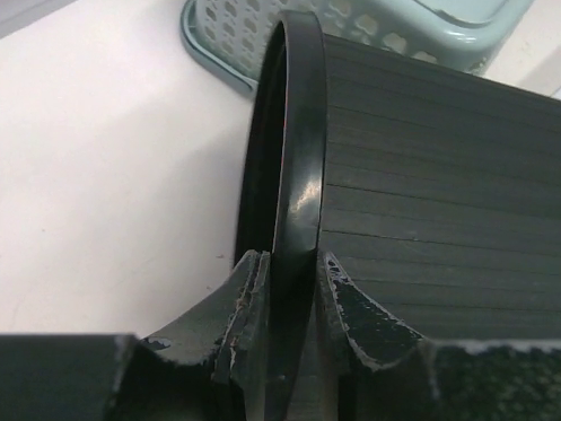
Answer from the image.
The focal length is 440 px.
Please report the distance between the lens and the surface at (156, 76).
41.9 cm.
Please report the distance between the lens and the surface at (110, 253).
35.9 cm.
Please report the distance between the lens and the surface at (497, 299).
18.1 cm.
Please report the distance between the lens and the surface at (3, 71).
40.1 cm.
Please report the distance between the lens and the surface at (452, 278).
17.7 cm.
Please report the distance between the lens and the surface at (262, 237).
28.4 cm.
